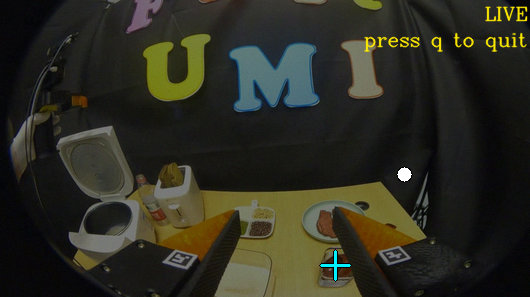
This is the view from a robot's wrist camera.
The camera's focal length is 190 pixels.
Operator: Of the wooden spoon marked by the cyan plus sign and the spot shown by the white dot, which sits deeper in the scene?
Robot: The spot shown by the white dot
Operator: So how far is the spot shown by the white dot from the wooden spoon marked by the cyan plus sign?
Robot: 68.6 centimetres
